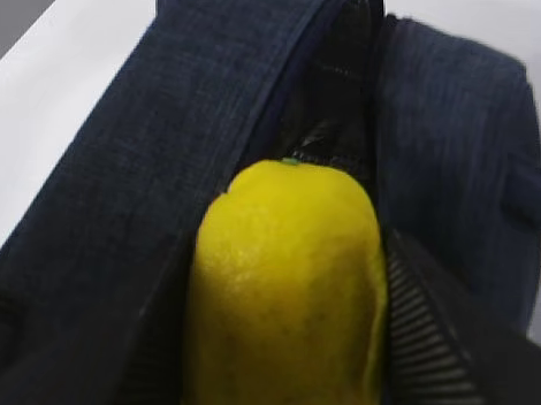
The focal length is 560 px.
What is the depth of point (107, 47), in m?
0.523
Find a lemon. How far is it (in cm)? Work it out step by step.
Position in the image: (284, 329)
Edge pixels: (188, 302), (385, 315)
Size in the image = √((385 - 188)² + (315 - 302)²) = 197 px
Real size ≈ 3.7 cm
Distance = focal length × real size / size in the image = 560 × 3.7 / 197 = 10.5 cm
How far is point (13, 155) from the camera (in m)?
0.502
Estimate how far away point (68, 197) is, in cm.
14.9
